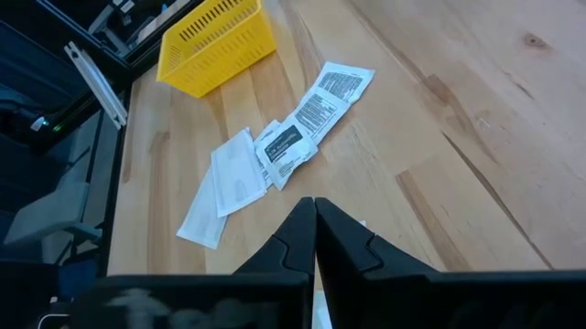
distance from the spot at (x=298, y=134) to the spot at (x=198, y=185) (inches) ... 5
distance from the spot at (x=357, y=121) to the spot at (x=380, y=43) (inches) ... 3
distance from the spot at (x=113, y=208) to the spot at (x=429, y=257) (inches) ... 15
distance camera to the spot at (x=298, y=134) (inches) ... 11
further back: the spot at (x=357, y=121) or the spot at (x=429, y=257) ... spot at (x=357, y=121)
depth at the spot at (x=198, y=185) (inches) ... 12
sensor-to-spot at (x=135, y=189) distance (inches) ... 15
